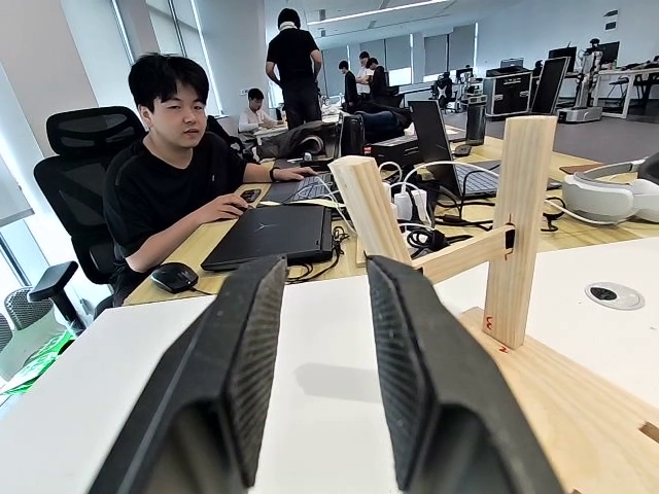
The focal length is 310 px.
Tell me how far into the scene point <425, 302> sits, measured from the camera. Around 0.070 meters.
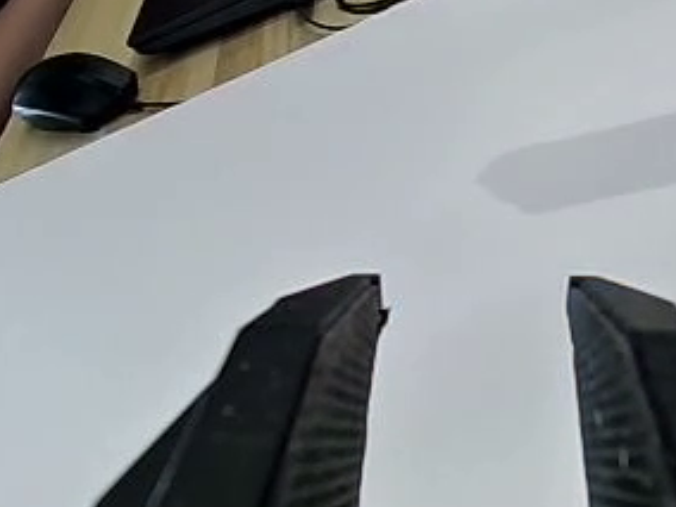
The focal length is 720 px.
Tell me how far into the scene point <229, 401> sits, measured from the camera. Around 0.070 meters.
